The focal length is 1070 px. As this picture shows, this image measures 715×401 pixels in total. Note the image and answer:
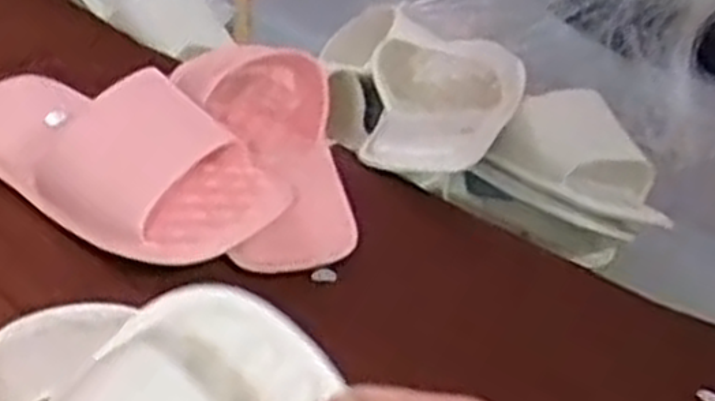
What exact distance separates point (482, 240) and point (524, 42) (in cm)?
50.5

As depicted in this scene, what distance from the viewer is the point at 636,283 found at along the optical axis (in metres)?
0.79

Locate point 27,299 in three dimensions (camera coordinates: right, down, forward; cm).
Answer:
(-16.9, 5.1, 54.6)

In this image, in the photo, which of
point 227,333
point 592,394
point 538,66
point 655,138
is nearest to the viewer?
point 227,333

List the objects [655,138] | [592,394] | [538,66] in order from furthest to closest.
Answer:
1. [538,66]
2. [655,138]
3. [592,394]

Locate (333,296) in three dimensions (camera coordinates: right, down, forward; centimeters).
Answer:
(-1.3, 5.2, 58.0)

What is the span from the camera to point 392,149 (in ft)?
2.36

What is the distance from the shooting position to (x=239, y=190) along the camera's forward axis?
0.61 m

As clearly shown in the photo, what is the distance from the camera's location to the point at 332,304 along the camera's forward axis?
0.58 m

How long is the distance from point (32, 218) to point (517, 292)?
27.4 centimetres

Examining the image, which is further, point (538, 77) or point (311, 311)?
point (538, 77)

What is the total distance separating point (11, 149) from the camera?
63.9cm

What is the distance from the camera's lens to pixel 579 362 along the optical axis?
0.56 meters

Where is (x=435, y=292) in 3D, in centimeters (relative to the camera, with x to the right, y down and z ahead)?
(4.3, 5.0, 58.9)

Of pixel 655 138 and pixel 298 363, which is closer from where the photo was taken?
pixel 298 363

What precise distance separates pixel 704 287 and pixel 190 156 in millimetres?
404

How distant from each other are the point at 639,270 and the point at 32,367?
0.47 m

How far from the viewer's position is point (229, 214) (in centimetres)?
58.8

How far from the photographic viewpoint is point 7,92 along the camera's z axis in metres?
0.69

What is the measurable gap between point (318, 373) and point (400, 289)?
26.6cm

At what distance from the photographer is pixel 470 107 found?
0.78 m

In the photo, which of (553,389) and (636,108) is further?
(636,108)
